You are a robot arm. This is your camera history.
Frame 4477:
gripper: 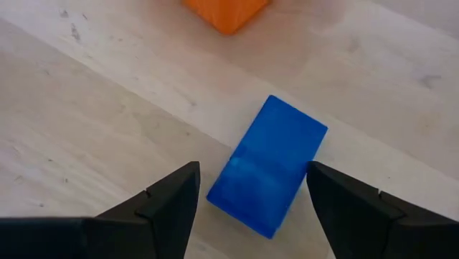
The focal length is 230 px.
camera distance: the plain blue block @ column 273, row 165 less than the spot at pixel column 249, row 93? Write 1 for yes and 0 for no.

1

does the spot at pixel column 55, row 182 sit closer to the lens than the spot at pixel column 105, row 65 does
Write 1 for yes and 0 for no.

1

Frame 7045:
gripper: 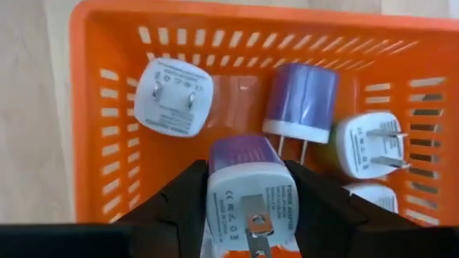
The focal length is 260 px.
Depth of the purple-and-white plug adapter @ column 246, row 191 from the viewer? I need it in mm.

81

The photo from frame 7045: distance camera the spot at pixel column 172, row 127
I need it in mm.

111

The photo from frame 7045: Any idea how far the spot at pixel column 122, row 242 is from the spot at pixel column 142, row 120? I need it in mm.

79

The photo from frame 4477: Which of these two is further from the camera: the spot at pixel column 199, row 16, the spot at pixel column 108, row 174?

spot at pixel column 199, row 16

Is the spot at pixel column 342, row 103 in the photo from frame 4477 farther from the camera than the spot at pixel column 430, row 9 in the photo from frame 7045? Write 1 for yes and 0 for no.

0

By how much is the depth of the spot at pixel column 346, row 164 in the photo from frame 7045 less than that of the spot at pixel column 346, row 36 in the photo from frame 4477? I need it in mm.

25

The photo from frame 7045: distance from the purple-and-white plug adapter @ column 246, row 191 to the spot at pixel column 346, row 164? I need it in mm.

74

